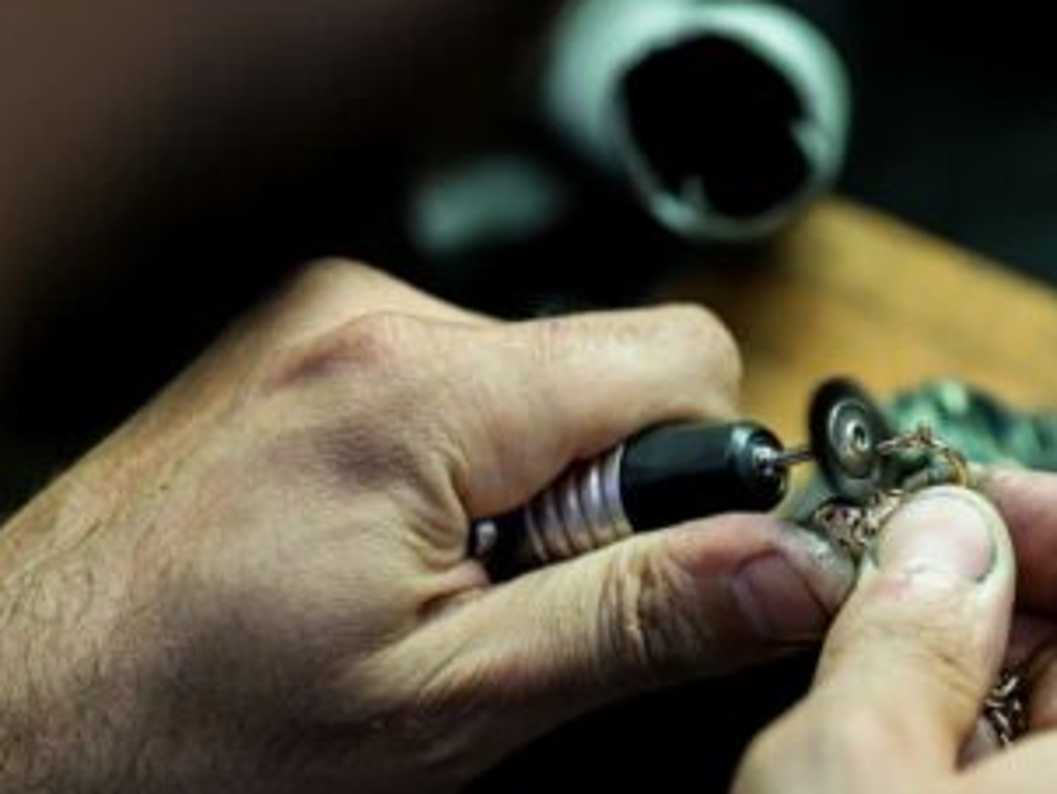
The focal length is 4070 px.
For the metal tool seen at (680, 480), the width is 1.5 cm.
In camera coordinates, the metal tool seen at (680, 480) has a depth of 63.2 cm.
